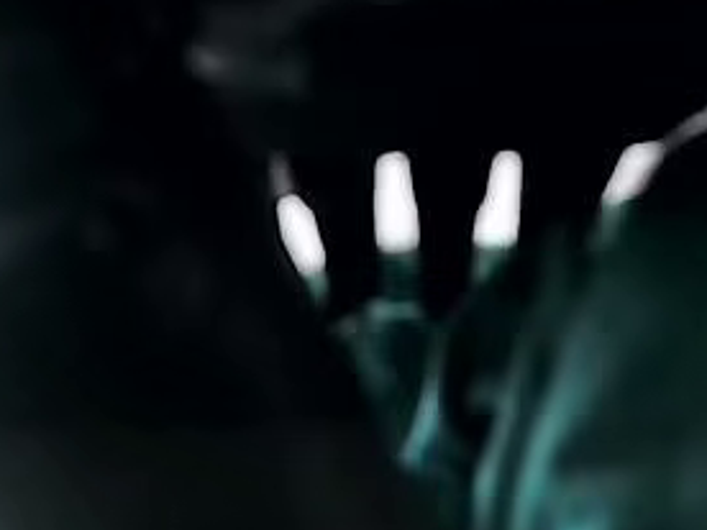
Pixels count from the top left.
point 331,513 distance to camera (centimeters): 6.8
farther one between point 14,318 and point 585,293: point 585,293
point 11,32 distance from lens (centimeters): 6.5
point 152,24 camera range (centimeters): 6.7
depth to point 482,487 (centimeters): 9.0
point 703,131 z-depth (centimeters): 9.0
